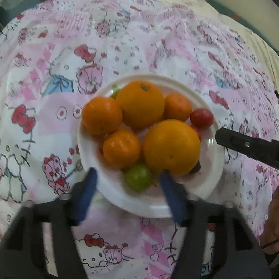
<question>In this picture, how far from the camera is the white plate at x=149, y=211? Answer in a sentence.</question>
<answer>I'd say 119 mm.</answer>
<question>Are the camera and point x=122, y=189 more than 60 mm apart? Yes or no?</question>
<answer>Yes</answer>
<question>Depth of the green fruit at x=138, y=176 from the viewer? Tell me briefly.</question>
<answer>Maybe 134 mm.</answer>
